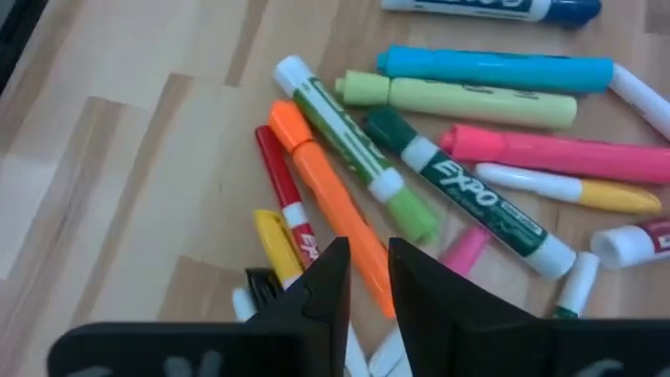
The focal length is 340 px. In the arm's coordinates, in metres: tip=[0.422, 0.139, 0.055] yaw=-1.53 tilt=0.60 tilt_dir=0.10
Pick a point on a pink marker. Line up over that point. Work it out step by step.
Pink marker: pixel (594, 158)
Where the gripper would land: (362, 256)
Offset right in the image ≈ 0.115 m
Offset up in the image ≈ 0.046 m
Image right, in the arm's axes = (cos(yaw), sin(yaw)) = (cos(-1.53), sin(-1.53)) = (0.041, -0.999)
Image up, in the arm's axes = (-sin(yaw), cos(yaw)) = (0.999, 0.041)
Move = offset right × image right + offset up × image up = 0.115 × (0.041, -0.999) + 0.046 × (0.999, 0.041) = (0.051, -0.113) m
Goal = tip + move = (0.422, 0.139) + (0.051, -0.113) = (0.473, 0.026) m
Distance to move = √(0.051² + (-0.113)²) = 0.124 m
Lined up before the move (within 0.02 m)? 0.124 ≥ 0.02, so no
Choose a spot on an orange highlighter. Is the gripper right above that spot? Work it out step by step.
Orange highlighter: pixel (287, 122)
Where the gripper would land: (362, 256)
Offset right in the image ≈ -0.038 m
Offset up in the image ≈ 0.069 m
Image right, in the arm's axes = (cos(yaw), sin(yaw)) = (cos(-1.53), sin(-1.53)) = (0.041, -0.999)
Image up, in the arm's axes = (-sin(yaw), cos(yaw)) = (0.999, 0.041)
Move = offset right × image right + offset up × image up = -0.038 × (0.041, -0.999) + 0.069 × (0.999, 0.041) = (0.067, 0.041) m
Goal = tip + move = (0.422, 0.139) + (0.067, 0.041) = (0.489, 0.180) m
Distance to move = √(0.067² + 0.041²) = 0.079 m
Lined up (within 0.02 m)? 0.079 ≥ 0.02, so no
